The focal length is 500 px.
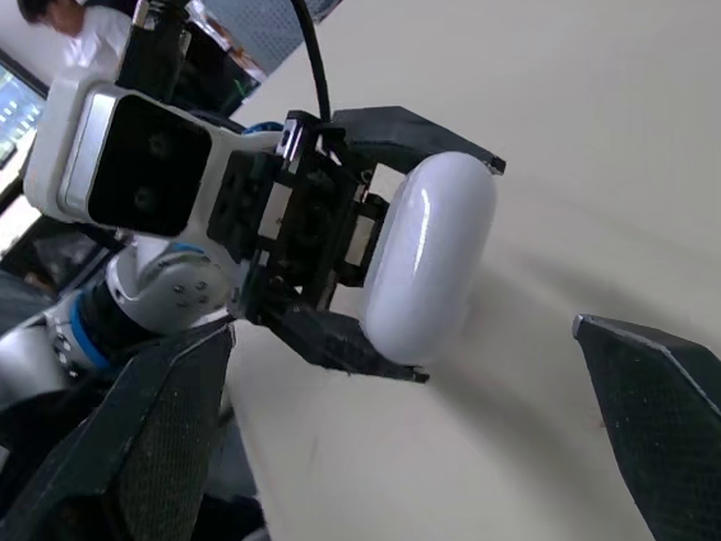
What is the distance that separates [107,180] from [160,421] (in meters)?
0.110

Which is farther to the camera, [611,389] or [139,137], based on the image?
[139,137]

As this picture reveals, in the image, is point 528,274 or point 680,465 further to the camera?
point 528,274

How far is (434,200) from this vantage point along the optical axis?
0.111 meters

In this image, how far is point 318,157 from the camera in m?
0.183

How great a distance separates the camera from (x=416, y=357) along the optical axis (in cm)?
11.9

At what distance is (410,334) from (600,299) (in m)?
0.143

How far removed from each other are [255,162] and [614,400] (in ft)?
0.446

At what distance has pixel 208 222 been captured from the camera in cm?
18.3

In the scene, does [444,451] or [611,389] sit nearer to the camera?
[611,389]

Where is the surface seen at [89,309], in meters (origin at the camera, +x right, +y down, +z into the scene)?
(-0.164, 0.024, 0.300)

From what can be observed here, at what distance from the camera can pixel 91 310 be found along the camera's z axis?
0.983 feet

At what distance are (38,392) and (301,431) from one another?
0.538 feet

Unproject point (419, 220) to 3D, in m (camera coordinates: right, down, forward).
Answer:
(0.013, -0.011, 0.112)

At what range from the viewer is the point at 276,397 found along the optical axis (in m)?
0.322

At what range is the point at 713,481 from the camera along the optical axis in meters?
0.062

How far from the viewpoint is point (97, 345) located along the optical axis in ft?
0.990

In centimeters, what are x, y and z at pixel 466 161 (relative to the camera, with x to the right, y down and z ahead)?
(2.4, -2.5, 11.4)

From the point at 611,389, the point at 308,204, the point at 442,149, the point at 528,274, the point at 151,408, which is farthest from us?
the point at 528,274

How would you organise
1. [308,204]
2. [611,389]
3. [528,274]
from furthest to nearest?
[528,274]
[308,204]
[611,389]

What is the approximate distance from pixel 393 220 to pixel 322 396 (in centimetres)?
19.6

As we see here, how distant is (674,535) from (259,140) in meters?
0.173

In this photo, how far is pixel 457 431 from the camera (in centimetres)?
22.6
